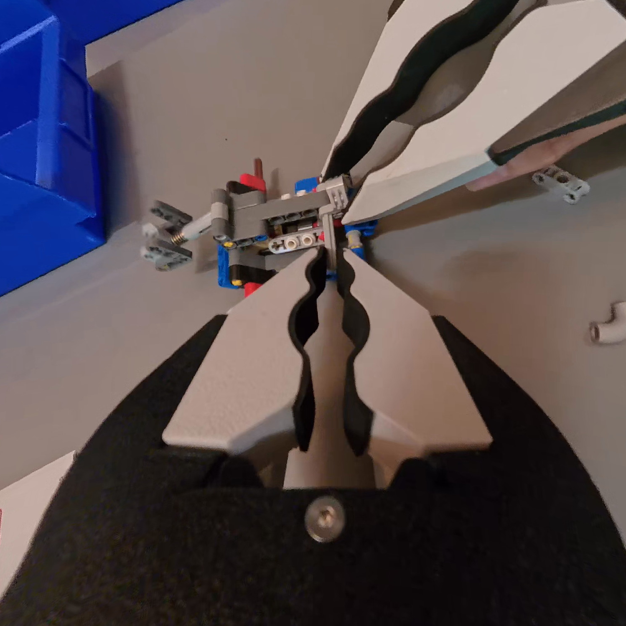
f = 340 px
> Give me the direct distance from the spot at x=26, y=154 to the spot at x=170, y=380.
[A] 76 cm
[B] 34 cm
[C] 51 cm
B
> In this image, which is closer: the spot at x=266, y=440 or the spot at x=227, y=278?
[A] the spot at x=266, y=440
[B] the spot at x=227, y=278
A
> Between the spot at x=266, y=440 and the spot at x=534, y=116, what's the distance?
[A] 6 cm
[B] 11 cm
B
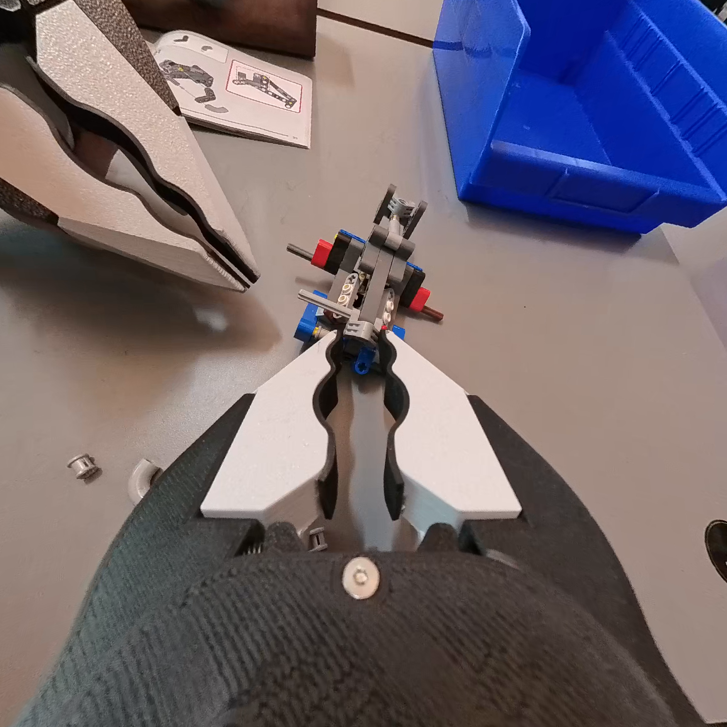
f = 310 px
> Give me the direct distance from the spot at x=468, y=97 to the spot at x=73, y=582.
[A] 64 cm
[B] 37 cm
B
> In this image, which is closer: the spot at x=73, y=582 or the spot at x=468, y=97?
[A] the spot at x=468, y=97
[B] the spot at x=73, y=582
B
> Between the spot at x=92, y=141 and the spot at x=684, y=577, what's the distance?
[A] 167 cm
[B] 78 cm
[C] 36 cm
C
